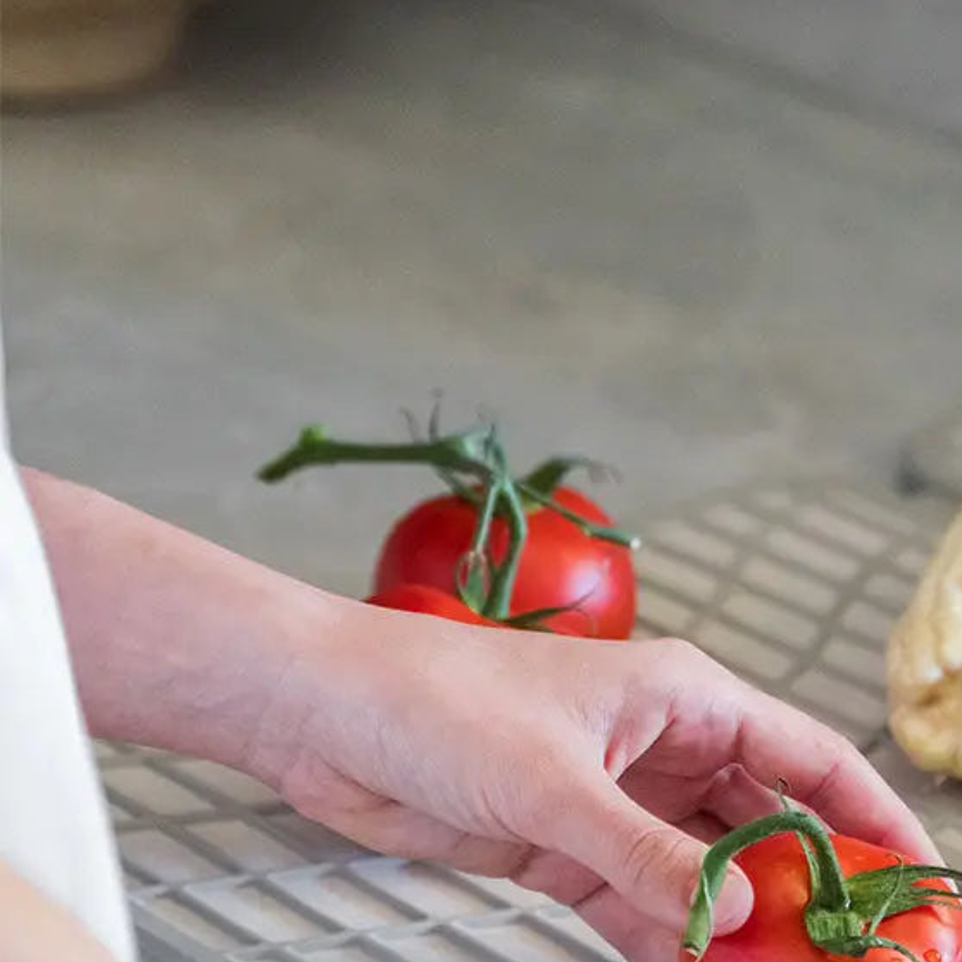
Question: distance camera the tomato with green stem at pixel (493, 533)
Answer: 1.21 m

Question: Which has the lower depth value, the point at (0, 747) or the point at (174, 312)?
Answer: the point at (0, 747)

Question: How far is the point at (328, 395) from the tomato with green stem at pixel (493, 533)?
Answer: 0.29 m

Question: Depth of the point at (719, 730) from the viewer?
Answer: 1.09 m

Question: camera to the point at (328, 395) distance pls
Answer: 1.49 m

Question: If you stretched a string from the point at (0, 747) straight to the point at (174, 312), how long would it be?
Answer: 0.71 m

